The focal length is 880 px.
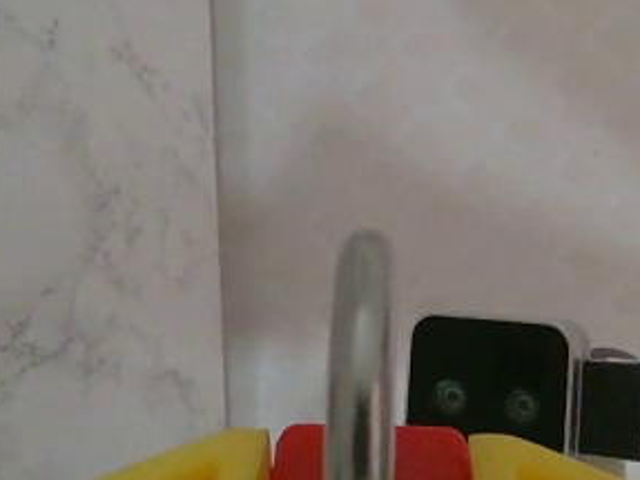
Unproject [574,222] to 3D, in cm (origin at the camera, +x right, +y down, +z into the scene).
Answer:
(19.1, -1.3, 64.9)

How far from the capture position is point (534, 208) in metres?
0.652

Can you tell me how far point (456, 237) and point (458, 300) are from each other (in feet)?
0.155

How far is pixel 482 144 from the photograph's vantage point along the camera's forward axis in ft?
2.154

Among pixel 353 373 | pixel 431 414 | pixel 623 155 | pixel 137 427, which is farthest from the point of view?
pixel 623 155

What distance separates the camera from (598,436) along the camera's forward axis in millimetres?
212

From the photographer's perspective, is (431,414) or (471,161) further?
(471,161)

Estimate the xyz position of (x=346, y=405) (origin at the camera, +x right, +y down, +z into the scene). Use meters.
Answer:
(0.002, 0.012, 0.064)

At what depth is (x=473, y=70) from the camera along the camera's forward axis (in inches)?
25.86

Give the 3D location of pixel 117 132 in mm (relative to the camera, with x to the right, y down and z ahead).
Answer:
(-98, -52, 427)

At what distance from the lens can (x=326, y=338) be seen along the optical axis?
0.671m

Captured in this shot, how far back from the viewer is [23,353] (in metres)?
0.321

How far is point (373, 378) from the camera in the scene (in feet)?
0.211

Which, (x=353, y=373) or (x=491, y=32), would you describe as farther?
(x=491, y=32)

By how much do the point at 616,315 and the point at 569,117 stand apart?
153 millimetres

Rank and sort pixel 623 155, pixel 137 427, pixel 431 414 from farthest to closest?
pixel 623 155 > pixel 137 427 > pixel 431 414

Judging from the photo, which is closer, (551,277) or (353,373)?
(353,373)

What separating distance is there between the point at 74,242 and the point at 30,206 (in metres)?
0.044

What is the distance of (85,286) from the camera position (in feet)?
1.255

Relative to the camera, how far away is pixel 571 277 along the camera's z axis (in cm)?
64.9

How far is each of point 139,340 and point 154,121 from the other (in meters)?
0.123

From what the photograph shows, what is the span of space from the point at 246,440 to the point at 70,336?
0.291 m

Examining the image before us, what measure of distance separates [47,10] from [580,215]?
43.2cm
